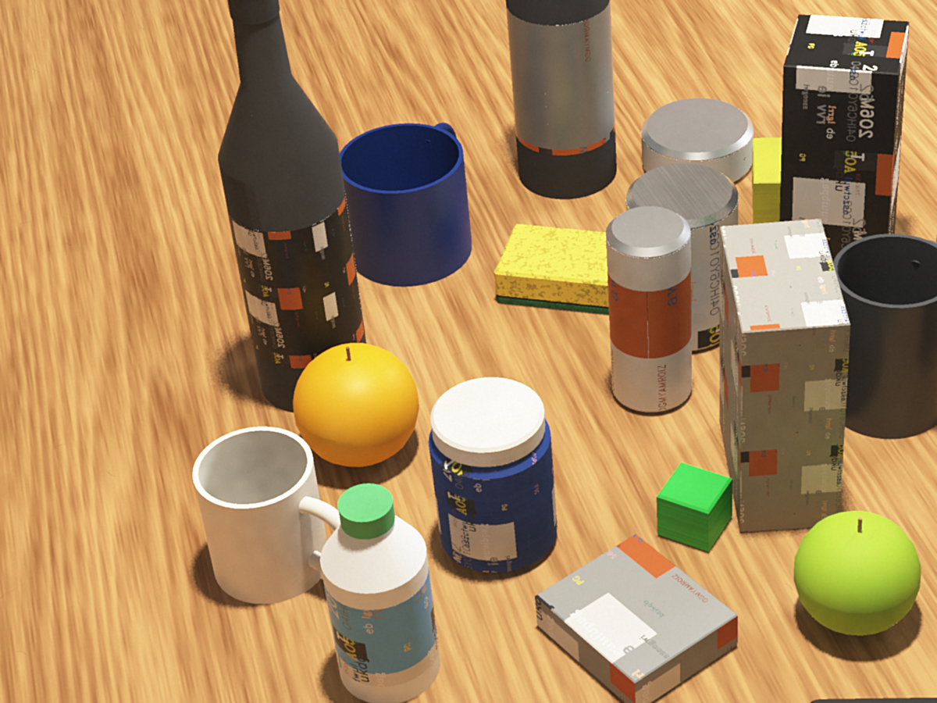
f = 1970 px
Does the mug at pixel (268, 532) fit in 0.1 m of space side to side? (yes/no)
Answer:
Yes
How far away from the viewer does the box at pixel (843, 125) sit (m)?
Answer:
1.29
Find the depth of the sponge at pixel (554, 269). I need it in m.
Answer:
1.38
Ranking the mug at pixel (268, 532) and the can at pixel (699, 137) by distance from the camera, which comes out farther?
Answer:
can
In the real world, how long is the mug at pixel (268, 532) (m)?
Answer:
0.11
